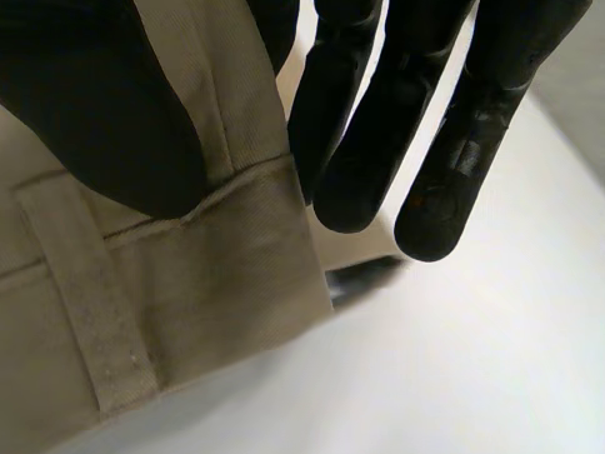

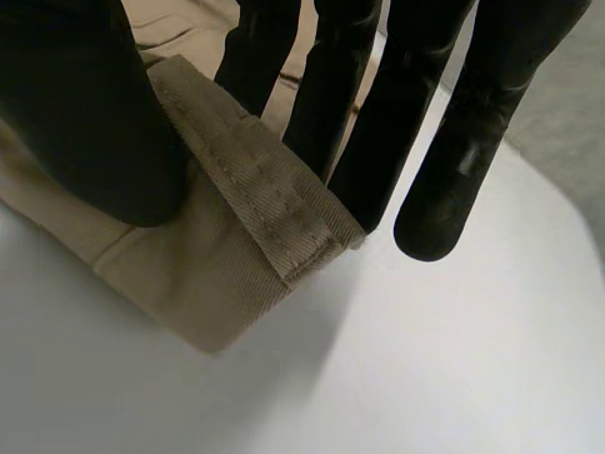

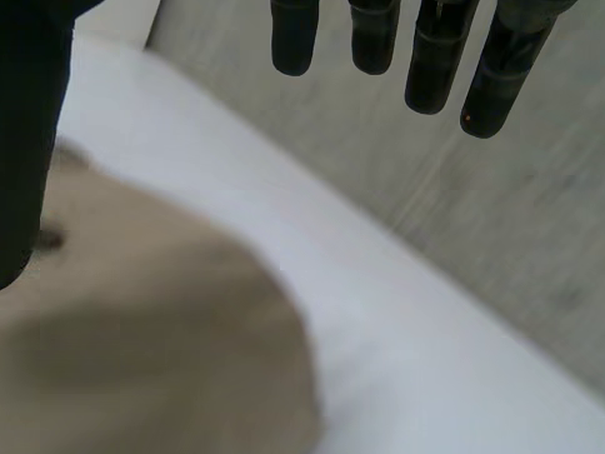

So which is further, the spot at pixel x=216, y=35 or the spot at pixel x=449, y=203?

The spot at pixel x=216, y=35

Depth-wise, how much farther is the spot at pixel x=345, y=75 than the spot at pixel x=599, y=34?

0.163 m

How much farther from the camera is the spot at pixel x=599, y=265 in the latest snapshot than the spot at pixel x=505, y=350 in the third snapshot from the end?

0.122 m

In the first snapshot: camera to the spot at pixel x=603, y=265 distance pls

0.527 m

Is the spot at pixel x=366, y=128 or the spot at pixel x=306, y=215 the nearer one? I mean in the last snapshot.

The spot at pixel x=306, y=215

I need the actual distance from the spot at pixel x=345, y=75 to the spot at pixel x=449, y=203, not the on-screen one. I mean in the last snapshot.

0.225 m

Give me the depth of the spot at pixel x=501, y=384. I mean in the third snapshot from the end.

0.396 m

